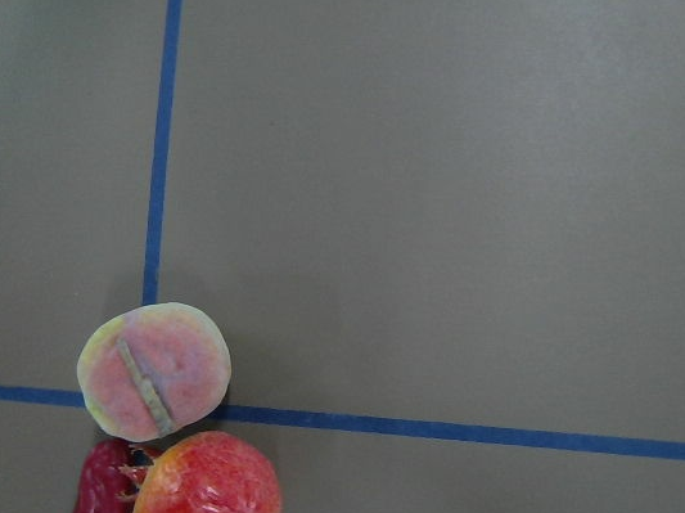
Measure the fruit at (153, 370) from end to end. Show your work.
Actual size ~ 7.9 cm
Edges: (85, 400), (223, 340)
Size in the image = sqrt((223 - 85)**2 + (400 - 340)**2) = 150 px
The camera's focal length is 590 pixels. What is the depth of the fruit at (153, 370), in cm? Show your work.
Distance from the camera = focal length * actual size / size in the image = 590 * 7.9 / 150 = 31.1 cm
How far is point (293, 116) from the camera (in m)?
0.386
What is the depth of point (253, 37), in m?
0.394
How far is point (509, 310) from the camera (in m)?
0.362
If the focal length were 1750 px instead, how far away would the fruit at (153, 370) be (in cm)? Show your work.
Distance from the camera = focal length * actual size / size in the image = 1750 * 7.9 / 150 = 92.2 cm
